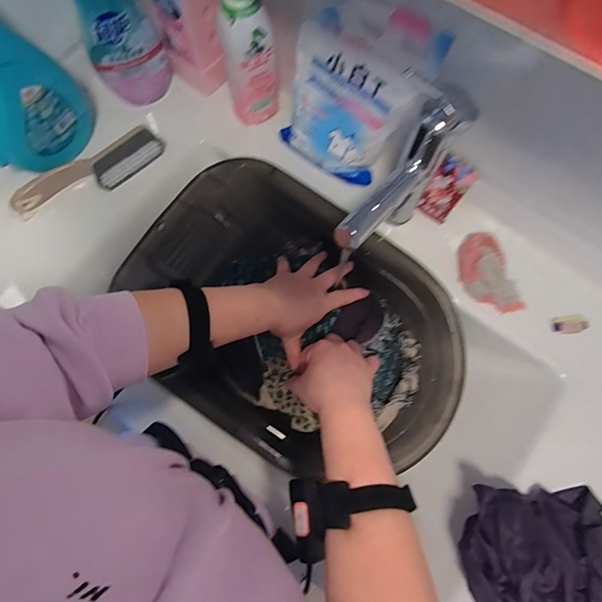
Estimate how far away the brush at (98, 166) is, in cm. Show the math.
Edge pixels: (16, 212), (161, 140)
Actual span parallel to the image plane ~ 22.9 cm
Span in pixels = sqrt((161 - 16)**2 + (212 - 140)**2) = 162 px
Focal length ~ 380 px
Depth = focal length * actual span / span in pixels = 380 * 22.9 / 162 = 53.7 cm
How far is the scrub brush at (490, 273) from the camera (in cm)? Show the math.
Edge pixels: (470, 233), (503, 313)
Actual span parallel to the image plane ~ 11.2 cm
Span in pixels = sqrt((503 - 470)**2 + (313 - 233)**2) = 87 px
Depth = focal length * actual span / span in pixels = 380 * 11.2 / 87 = 48.9 cm
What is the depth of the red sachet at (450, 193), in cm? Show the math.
Edge pixels: (466, 162), (427, 216)
Actual span parallel to the image plane ~ 8.9 cm
Span in pixels = sqrt((466 - 427)**2 + (216 - 162)**2) = 67 px
Depth = focal length * actual span / span in pixels = 380 * 8.9 / 67 = 50.5 cm
